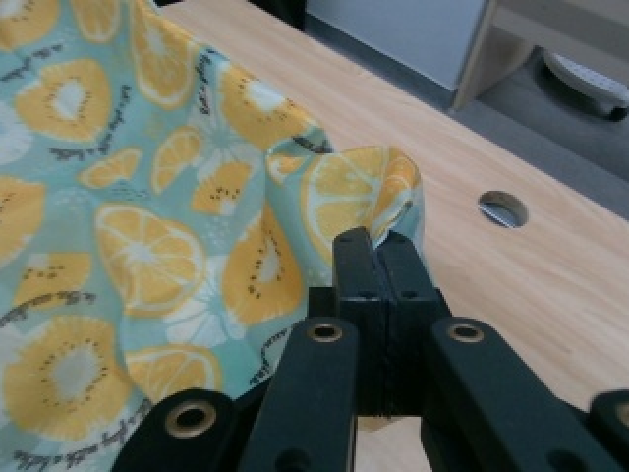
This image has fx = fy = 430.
Question: Pixel (553,113) closer than pixel (246,24)? True or false?
Answer: False

Question: is pixel (447,354) further away than 1 inch from cam
True or false?
Answer: True

Question: camera to pixel (557,97) distance pls
Give it in inches. Tell me briefly.
Answer: In camera coordinates, pixel (557,97) has a depth of 63.9 inches.

Question: Find the real distance, not the image one, between pixel (447,354) and pixel (553,113). Give it in inches. Tell me briefly.
Answer: Pixel (447,354) and pixel (553,113) sit about 70.8 inches from each other.

Question: Guess how far pixel (213,264) is from the lens. Give it in inches. Tell me briefly.
Answer: The distance from the camera to pixel (213,264) is 8.9 inches.

Question: So which is further, pixel (449,109) or pixel (240,63)? Tell me briefly.
Answer: Ranking pixel (449,109) and pixel (240,63) by depth, the farther comes out as pixel (449,109).

